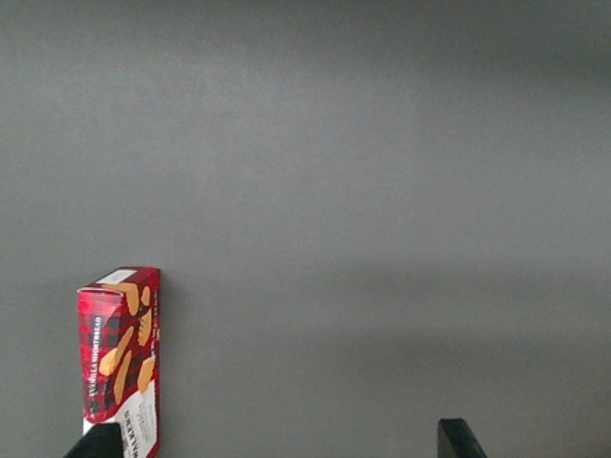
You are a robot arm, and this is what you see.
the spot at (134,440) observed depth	52.1 cm
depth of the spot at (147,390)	51.5 cm
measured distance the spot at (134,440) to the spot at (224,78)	36.1 cm
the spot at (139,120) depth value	51.7 cm
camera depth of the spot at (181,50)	51.0 cm
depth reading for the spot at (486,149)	51.6 cm
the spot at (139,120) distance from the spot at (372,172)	22.7 cm
